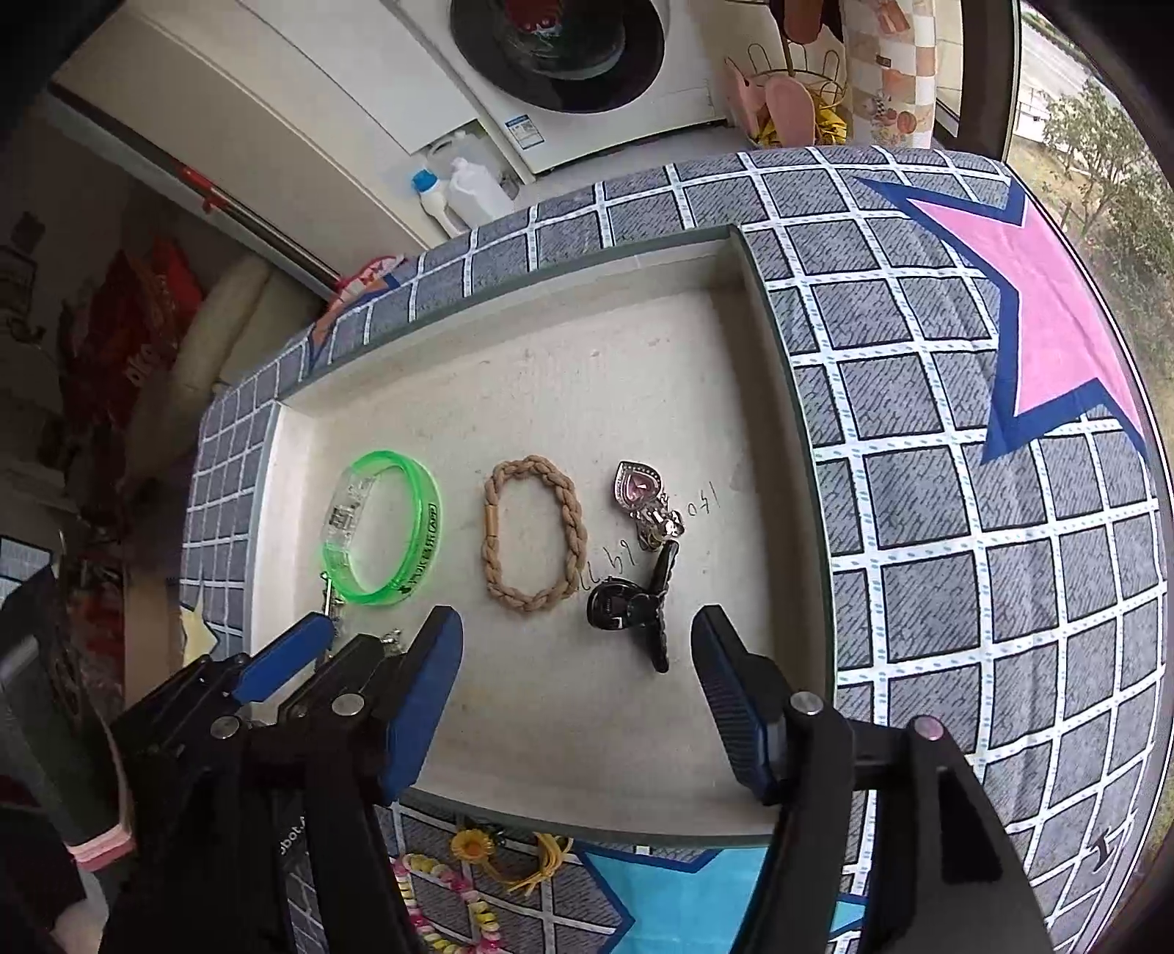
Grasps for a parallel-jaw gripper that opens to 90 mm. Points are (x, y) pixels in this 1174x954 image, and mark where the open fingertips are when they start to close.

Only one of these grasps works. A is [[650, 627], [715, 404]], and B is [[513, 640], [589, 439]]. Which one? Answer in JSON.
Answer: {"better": "B", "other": "misses"}

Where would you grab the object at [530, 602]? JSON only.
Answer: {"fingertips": [[508, 630], [577, 441]]}

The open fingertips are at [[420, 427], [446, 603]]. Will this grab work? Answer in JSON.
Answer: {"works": false, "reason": "slips"}

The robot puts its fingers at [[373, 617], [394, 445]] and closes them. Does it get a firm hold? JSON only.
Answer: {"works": true}

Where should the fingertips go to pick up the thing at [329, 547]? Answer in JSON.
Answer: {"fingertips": [[364, 616], [404, 444]]}

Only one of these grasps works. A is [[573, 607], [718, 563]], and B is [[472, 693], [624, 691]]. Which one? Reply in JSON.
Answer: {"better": "A", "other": "misses"}

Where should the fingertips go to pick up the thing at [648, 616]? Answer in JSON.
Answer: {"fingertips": [[577, 597], [704, 613]]}

